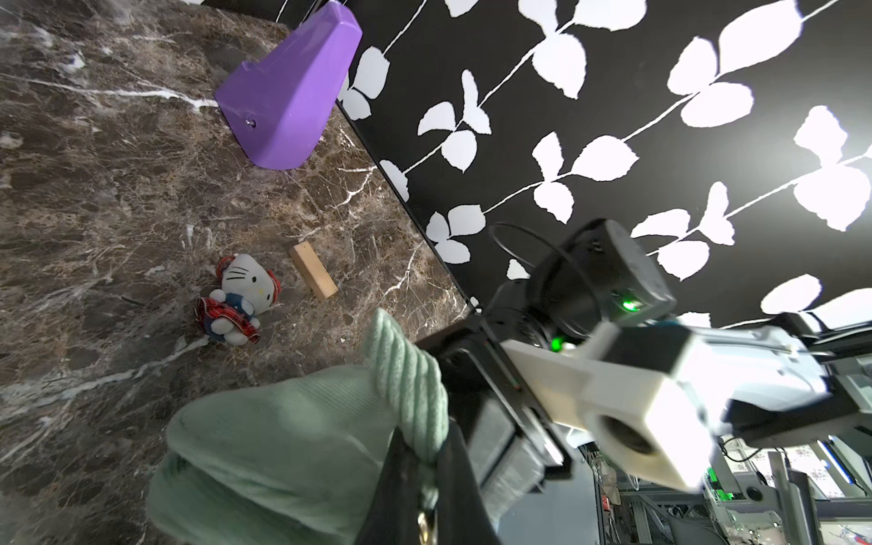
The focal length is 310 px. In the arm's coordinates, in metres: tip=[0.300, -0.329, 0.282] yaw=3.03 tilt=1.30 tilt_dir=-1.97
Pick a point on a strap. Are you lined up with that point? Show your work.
Strap: pixel (410, 377)
Spot straight below the gripper: (174, 500)
Gap right in the picture ≈ -0.021 m (measured parallel to the ground, though from here the point appears right of the landing spot)
Gap up in the picture ≈ 0.008 m
Picture right, in the arm's axes = (cos(yaw), sin(yaw)) = (cos(3.03), sin(3.03)) = (-0.994, 0.111)
Picture up, in the arm's axes = (-sin(yaw), cos(yaw)) = (-0.111, -0.994)
Move = gap right × picture right + gap up × picture up = -0.021 × (-0.994, 0.111) + 0.008 × (-0.111, -0.994) = (0.020, -0.010) m
Goal = tip + move = (0.300, -0.329) + (0.020, -0.010) = (0.320, -0.339) m
Length of the move = √(0.020² + (-0.010)²) = 0.022 m
Lined up (within 0.02 m)? 0.022 ≥ 0.02, so no
